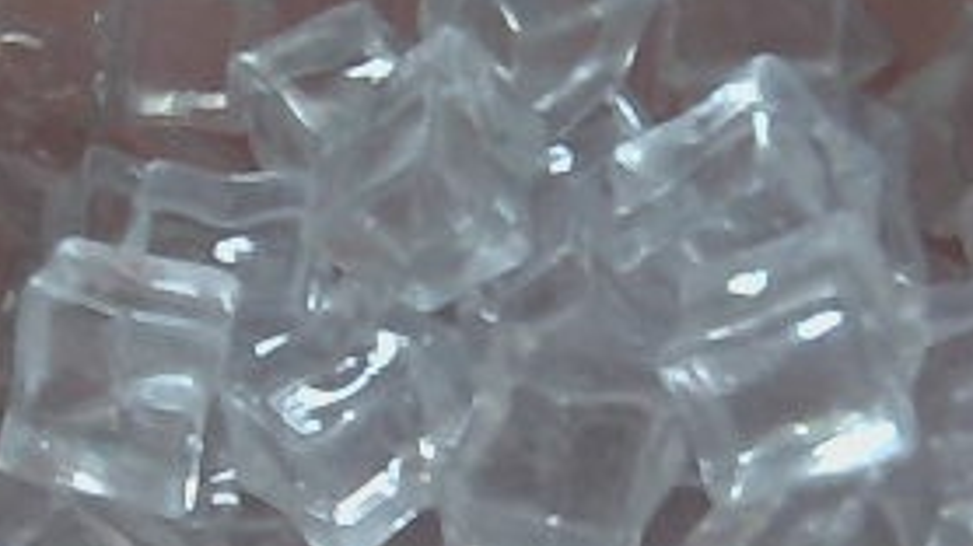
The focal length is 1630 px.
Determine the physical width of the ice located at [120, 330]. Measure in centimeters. around 2.5 centimeters
